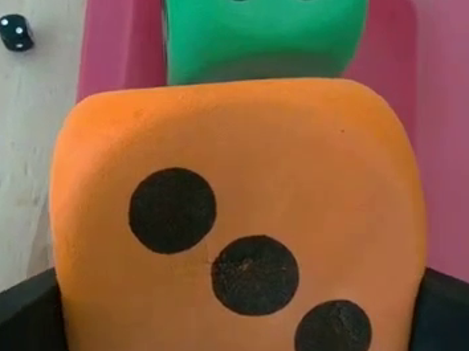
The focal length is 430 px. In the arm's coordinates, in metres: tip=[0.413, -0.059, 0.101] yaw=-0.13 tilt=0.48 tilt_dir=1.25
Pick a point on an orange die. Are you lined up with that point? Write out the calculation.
Orange die: pixel (236, 256)
Where the gripper would land: (239, 274)
Offset right in the image ≈ -0.005 m
Offset up in the image ≈ 0.005 m
Image right, in the arm's axes = (cos(yaw), sin(yaw)) = (cos(-0.13), sin(-0.13)) = (0.992, -0.130)
Image up, in the arm's axes = (-sin(yaw), cos(yaw)) = (0.130, 0.992)
Move = offset right × image right + offset up × image up = -0.005 × (0.992, -0.130) + 0.005 × (0.130, 0.992) = (-0.004, 0.006) m
New position = tip + move = (0.413, -0.059) + (-0.004, 0.006) = (0.409, -0.053) m
Distance to move = √((-0.004)² + 0.006²) = 0.007 m
Lined up (within 0.02 m)? 0.007 < 0.02, so yes
